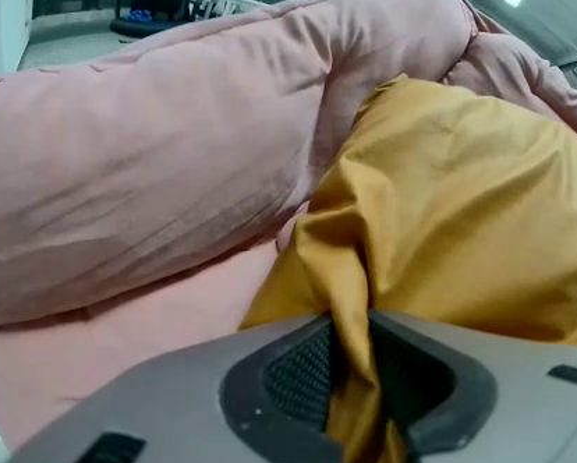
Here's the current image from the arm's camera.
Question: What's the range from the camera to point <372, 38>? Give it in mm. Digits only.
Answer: 156

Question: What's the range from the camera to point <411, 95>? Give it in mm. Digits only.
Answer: 133

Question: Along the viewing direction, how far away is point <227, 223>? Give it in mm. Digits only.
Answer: 178

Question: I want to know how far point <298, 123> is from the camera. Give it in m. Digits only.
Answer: 0.174

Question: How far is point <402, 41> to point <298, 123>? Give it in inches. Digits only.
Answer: 6.4

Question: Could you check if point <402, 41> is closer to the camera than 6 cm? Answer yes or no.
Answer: no

